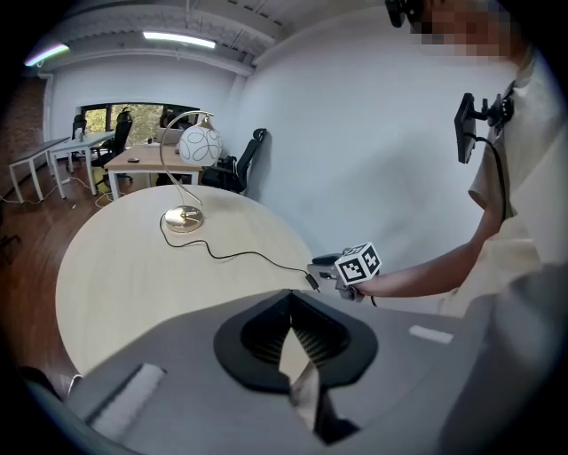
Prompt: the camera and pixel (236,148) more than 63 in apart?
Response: Yes.

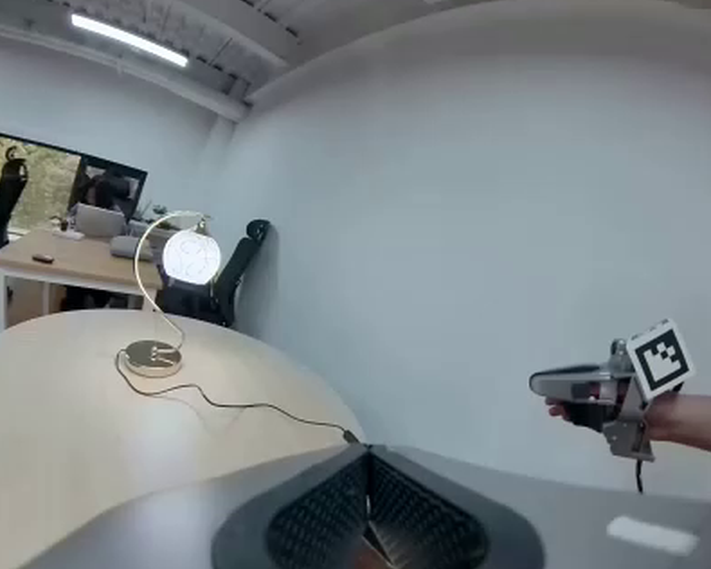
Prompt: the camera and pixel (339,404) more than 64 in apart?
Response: No.

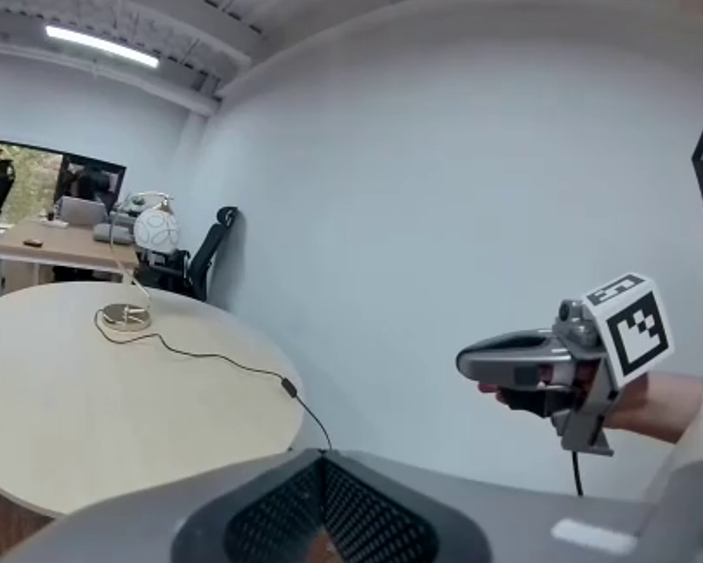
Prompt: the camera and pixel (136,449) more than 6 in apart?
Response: Yes.

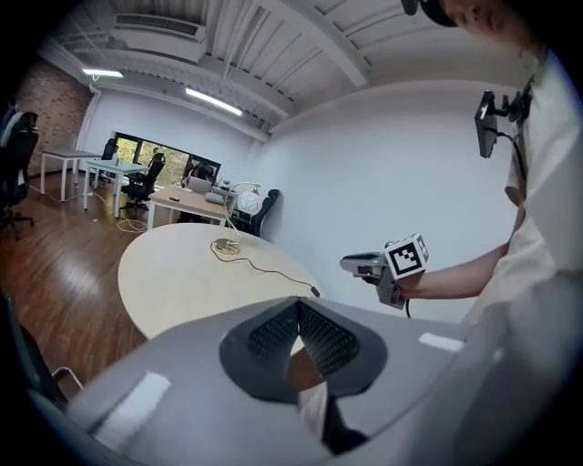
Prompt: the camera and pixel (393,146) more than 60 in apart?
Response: No.

